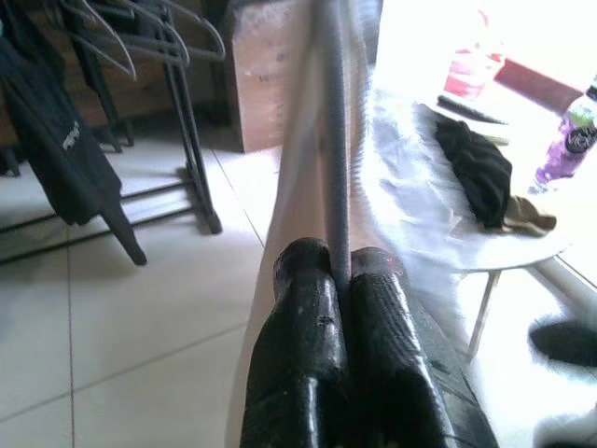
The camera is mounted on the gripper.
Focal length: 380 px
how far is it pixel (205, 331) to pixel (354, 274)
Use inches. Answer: Somewhere around 34.7 in.
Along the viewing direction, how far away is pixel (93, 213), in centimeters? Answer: Depth: 81.0 cm.
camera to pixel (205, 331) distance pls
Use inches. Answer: 35.0 in, roughly.
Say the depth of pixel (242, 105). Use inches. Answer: Roughly 48.6 in.
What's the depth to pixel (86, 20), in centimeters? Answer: Around 70.8 cm.
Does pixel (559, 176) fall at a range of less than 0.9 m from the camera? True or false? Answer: true
